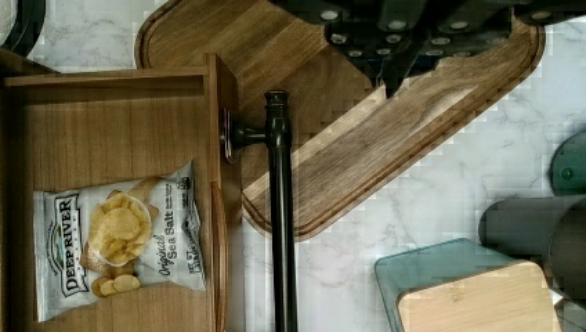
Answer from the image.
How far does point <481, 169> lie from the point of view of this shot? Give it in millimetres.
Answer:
About 477 mm from the camera.
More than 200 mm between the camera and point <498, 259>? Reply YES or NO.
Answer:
YES.
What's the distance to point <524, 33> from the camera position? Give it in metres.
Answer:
About 0.471 m.
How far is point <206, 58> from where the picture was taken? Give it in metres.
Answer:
Depth: 0.381 m.
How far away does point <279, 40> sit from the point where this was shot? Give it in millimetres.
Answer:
Maybe 480 mm.
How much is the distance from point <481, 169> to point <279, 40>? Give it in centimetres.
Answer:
My estimate is 26.7 cm.
